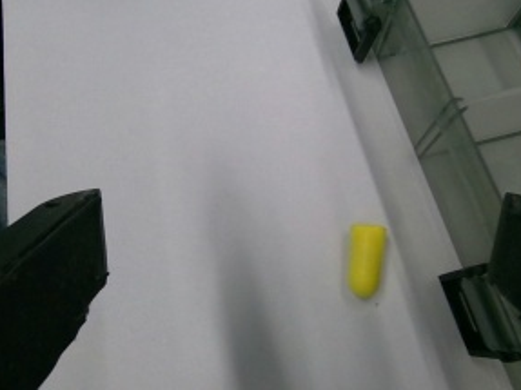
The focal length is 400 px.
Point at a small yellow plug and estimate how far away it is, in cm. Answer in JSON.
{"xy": [367, 258], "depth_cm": 13.6}
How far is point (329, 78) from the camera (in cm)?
17.3
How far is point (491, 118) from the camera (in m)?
0.14
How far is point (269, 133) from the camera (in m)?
0.17
